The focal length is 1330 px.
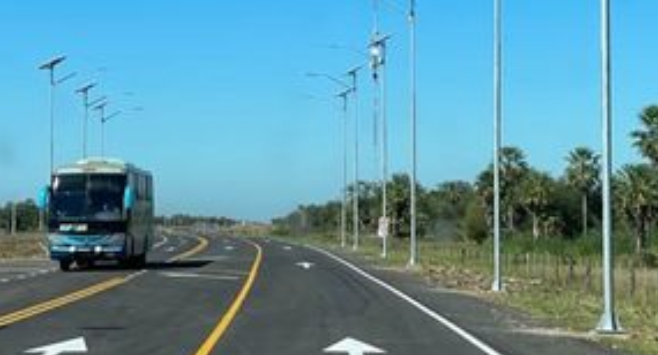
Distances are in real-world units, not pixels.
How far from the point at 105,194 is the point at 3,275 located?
4250mm

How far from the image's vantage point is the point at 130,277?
39.0 metres

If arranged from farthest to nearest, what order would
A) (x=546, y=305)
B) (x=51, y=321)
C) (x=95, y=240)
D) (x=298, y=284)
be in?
(x=95, y=240)
(x=298, y=284)
(x=546, y=305)
(x=51, y=321)

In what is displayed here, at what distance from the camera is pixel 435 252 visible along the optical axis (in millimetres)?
71503

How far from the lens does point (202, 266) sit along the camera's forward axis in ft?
162

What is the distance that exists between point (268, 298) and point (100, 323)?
7.97 m

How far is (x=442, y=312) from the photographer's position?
26.7m

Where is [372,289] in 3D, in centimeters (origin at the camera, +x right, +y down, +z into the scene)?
(113, 292, 3492)

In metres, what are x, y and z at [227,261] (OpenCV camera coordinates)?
(-4.21, 3.50, 54.96)

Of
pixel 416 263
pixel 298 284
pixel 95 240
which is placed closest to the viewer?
pixel 298 284

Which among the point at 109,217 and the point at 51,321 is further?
the point at 109,217

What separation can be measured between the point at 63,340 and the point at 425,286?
18.9 metres

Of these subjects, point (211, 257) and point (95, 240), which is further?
point (211, 257)

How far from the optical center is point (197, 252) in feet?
229

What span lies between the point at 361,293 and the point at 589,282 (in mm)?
7106

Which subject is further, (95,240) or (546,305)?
(95,240)

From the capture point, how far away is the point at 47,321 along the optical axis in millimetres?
23122

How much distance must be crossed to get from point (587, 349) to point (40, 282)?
21272 mm

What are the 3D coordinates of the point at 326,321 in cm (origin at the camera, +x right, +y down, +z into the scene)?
(-5, 256, 2369)

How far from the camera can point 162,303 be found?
28063mm

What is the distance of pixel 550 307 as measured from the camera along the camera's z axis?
2832 centimetres

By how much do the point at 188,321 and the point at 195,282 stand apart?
45.3 ft

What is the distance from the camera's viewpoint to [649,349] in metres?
19.5
